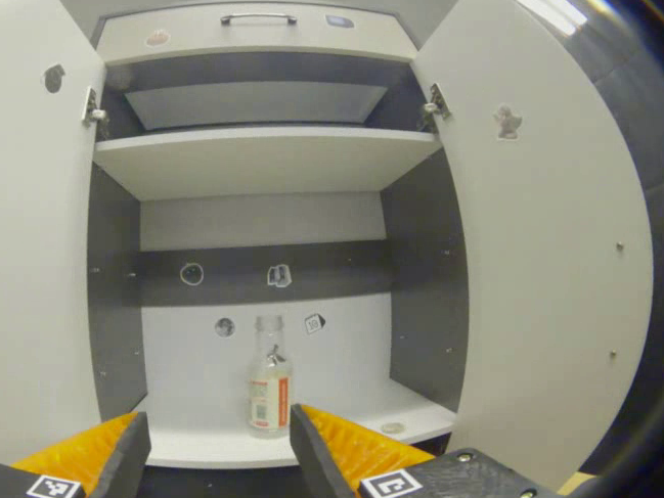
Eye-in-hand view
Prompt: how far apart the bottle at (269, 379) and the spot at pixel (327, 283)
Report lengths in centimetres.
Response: 28.6

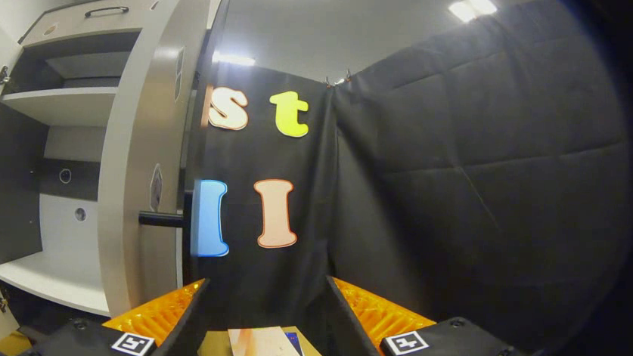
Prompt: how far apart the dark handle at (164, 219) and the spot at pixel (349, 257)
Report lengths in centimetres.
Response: 90.9

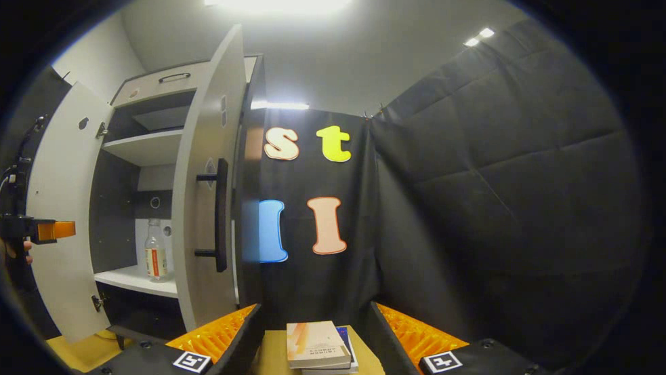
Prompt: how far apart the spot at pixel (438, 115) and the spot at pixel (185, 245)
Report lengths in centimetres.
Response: 100.8

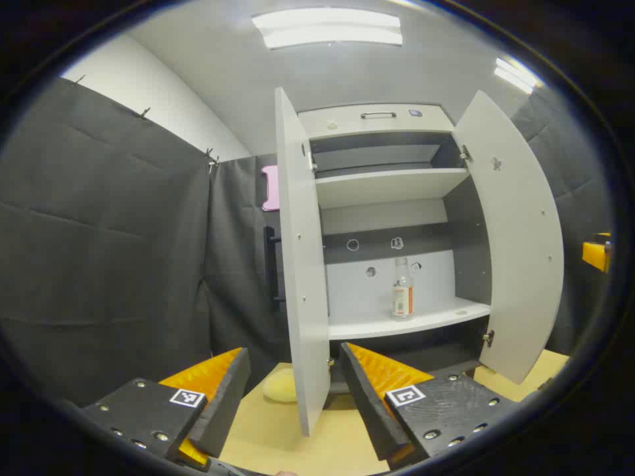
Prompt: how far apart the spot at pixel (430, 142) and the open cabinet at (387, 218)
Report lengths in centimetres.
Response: 38.0

